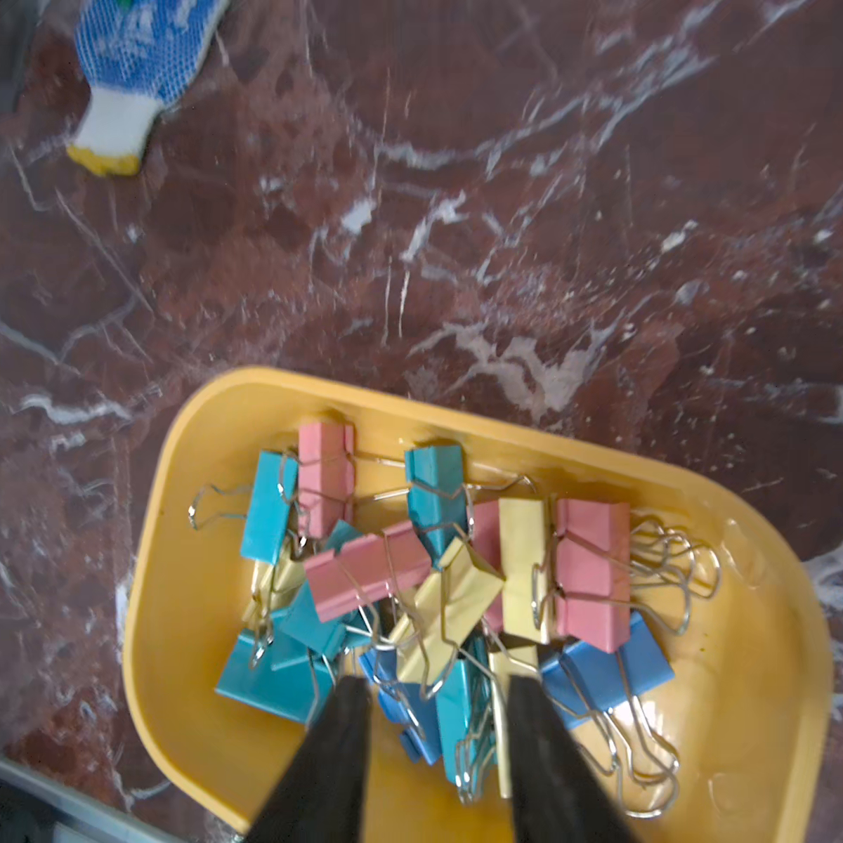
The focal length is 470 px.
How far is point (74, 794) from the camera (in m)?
0.306
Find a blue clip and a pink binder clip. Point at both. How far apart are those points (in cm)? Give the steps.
Blue clip: pixel (433, 466), depth ≈ 20.9 cm
Pink binder clip: pixel (326, 484), depth ≈ 22.3 cm
Offset in the image plane ≈ 5.1 cm
Depth offset = 22.3 - 20.9 = 1.4 cm
Straight-line distance = √(offset in the image plane² + depth offset²) = √(5.1² + 1.4²) = 5.3 cm
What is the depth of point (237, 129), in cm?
29.2
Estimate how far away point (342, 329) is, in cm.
25.7
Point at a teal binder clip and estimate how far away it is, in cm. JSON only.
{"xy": [289, 692], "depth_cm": 21.7}
